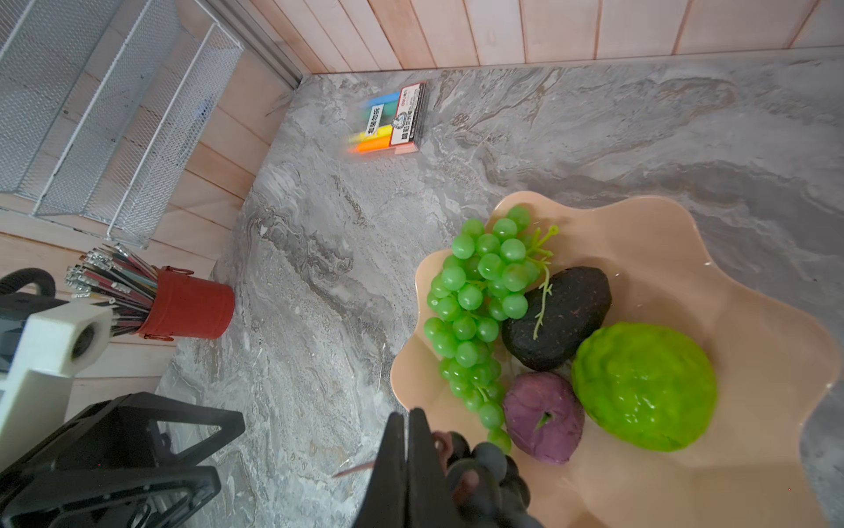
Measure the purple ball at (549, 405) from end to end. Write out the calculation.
True span ≈ 5.5 cm
Edges: (523, 450), (565, 380)
Span in pixels = √((565 − 523)² + (450 − 380)²) = 82 px
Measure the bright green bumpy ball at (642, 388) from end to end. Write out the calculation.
True span ≈ 6.9 cm
Edges: (622, 439), (667, 327)
Span in pixels = √((667 − 622)² + (439 − 327)²) = 121 px
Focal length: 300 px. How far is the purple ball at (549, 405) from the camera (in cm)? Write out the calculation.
Distance from the camera = focal length × true span ÷ span in pixels = 300 × 5.5 ÷ 82 = 20.1 cm
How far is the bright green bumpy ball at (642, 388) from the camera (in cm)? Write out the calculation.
Distance from the camera = focal length × true span ÷ span in pixels = 300 × 6.9 ÷ 121 = 17.1 cm
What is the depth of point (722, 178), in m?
0.236
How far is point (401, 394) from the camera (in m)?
0.252
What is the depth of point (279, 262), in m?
0.481
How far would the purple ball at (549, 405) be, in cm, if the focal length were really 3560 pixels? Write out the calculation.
Distance from the camera = focal length × true span ÷ span in pixels = 3560 × 5.5 ÷ 82 = 238.8 cm
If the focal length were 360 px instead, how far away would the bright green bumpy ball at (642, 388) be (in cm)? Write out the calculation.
Distance from the camera = focal length × true span ÷ span in pixels = 360 × 6.9 ÷ 121 = 20.5 cm
